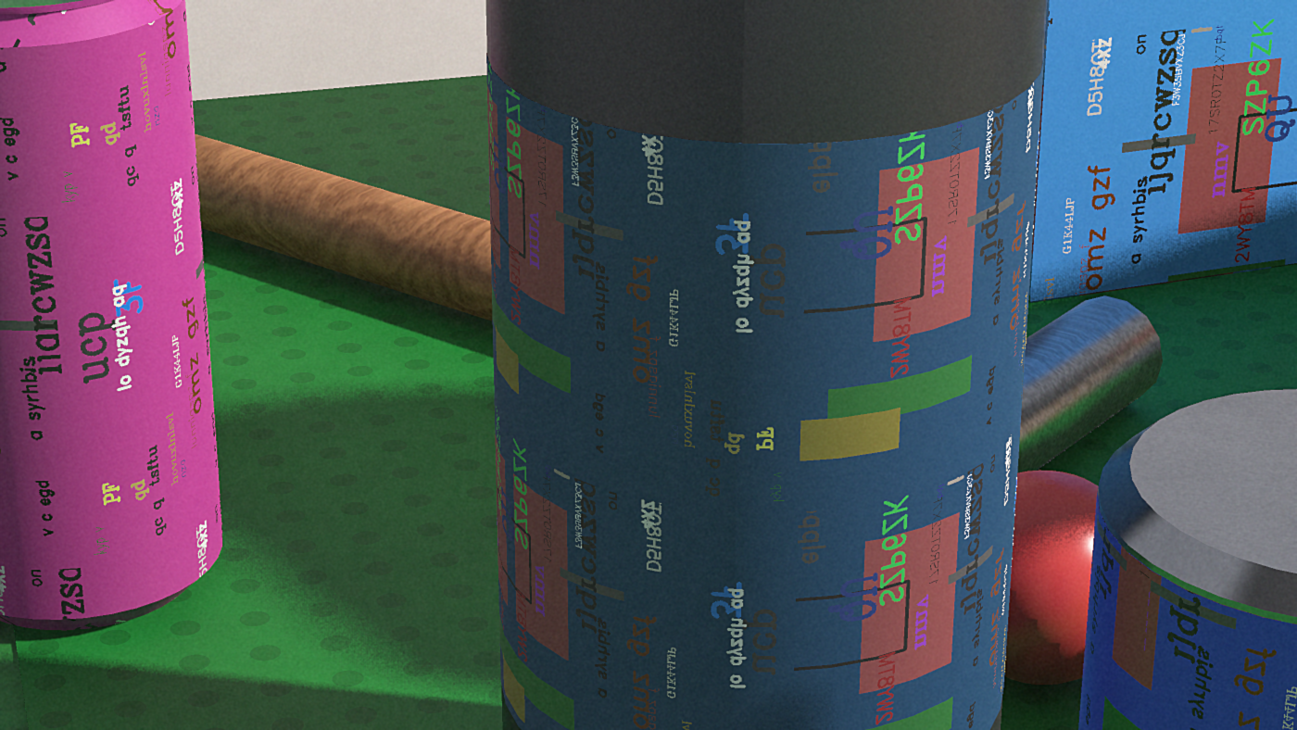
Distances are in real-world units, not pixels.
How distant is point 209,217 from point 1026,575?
0.310 m

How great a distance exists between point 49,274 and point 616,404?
0.534 feet

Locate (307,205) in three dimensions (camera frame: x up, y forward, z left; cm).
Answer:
(4.3, 74.7, 9.1)

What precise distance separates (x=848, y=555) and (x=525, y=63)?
0.091m

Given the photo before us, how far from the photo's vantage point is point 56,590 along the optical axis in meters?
0.574

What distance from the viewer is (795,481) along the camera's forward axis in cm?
42.7

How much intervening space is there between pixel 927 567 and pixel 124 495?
19.7 cm

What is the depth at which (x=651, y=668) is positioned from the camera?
1.461 feet

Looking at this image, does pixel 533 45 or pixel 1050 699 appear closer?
pixel 533 45

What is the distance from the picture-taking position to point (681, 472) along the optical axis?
16.88 inches

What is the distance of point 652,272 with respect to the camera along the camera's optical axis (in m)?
0.417

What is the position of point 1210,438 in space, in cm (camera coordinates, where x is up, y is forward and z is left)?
(-1.0, 39.2, -7.9)

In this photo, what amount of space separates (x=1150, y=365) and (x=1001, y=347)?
0.785 ft

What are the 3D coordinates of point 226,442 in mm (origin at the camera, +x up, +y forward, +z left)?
(-18, 665, 100)

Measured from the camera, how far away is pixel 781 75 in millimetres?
400

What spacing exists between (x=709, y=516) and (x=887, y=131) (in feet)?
0.220

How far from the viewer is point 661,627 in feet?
1.448

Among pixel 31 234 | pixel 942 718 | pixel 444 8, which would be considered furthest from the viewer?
pixel 444 8

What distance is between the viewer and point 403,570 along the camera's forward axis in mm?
608

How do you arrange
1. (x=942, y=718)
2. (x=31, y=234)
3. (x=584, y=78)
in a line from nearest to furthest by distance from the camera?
(x=584, y=78), (x=942, y=718), (x=31, y=234)

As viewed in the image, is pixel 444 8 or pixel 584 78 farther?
pixel 444 8

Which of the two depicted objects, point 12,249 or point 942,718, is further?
point 12,249

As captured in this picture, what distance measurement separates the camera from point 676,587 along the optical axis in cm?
43.7
